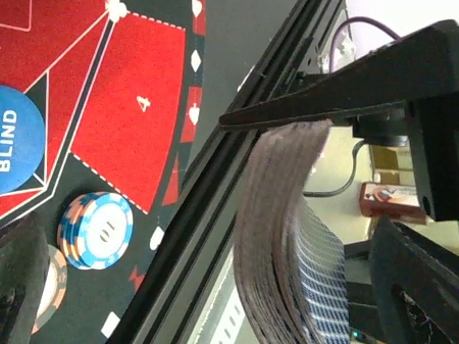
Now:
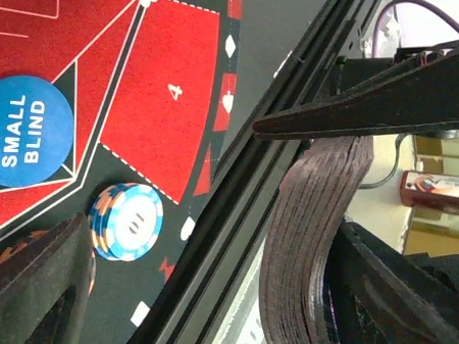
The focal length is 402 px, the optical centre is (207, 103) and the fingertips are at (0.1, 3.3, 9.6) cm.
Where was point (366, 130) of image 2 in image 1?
[322, 114]
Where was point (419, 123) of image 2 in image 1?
[369, 105]
